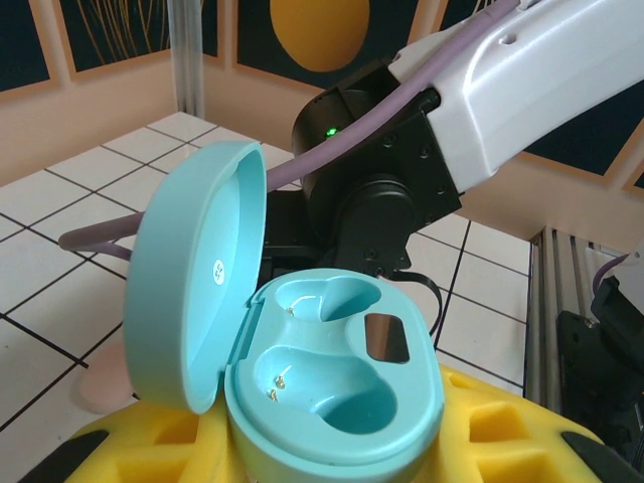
| camera-to-point at column 501, row 28 distance (cm) | 15.6 |
| depth offset the point at column 16, row 41 relative to the point at column 67, row 297 (cm) | 8.6 |
| depth separation the point at column 452, row 329 to the point at column 564, row 286 (cm) | 9.6 |
